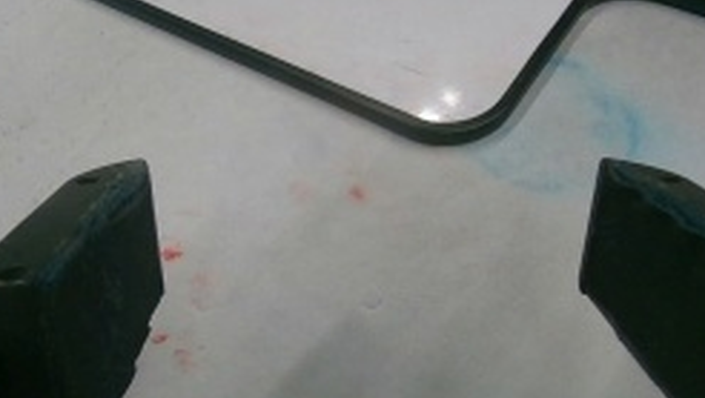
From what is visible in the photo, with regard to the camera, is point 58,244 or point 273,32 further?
point 273,32

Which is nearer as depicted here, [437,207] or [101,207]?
[101,207]

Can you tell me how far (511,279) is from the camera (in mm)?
133

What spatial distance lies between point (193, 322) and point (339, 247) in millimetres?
36

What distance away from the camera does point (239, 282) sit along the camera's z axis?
0.135 metres

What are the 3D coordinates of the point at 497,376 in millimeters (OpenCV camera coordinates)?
(28, 35, 120)

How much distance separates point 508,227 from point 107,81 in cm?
11.7

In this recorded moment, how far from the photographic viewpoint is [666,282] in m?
0.085

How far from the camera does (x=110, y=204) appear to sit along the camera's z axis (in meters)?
0.090

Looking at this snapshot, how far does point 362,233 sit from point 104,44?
0.337 feet

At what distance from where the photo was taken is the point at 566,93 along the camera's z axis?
0.539ft

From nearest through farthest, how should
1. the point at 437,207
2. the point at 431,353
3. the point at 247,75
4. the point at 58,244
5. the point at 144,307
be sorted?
the point at 58,244 → the point at 144,307 → the point at 431,353 → the point at 437,207 → the point at 247,75

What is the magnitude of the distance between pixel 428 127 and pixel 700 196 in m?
0.075

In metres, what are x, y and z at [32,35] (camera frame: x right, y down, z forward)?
(-0.097, -0.050, 0.189)

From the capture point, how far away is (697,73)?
0.545 ft

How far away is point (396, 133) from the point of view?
0.519ft

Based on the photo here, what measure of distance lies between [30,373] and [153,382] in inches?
2.04

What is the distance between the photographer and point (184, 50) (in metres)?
0.181

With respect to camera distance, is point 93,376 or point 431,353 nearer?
point 93,376

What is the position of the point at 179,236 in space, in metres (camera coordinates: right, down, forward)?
(-0.040, 0.009, 0.143)

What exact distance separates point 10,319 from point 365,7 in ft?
0.458

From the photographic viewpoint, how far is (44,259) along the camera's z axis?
74 millimetres

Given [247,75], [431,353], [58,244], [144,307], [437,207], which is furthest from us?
[247,75]
